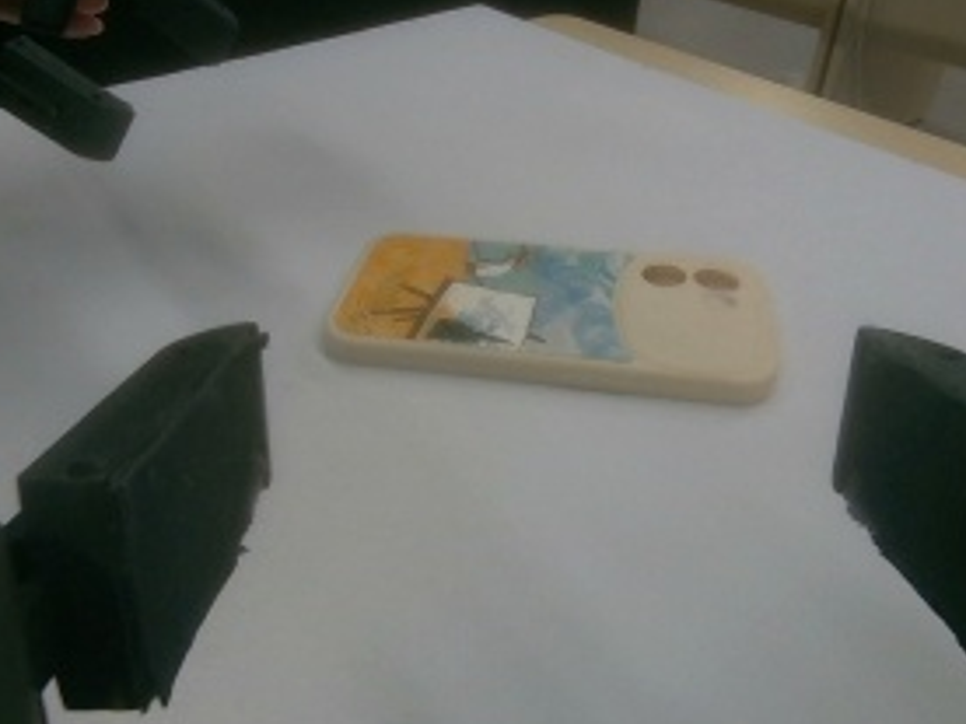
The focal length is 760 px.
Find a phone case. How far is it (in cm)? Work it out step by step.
Pixel: (621, 323)
Opposite edges: (344, 293), (776, 336)
Apparent span = √((776 − 344)² + (336 − 293)²) = 434 px
Actual span ≈ 16.8 cm
Depth = focal length × actual span / apparent span = 760 × 16.8 / 434 = 29.4 cm
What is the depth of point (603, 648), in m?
0.194
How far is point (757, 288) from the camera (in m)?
0.309
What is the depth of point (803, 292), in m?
0.325
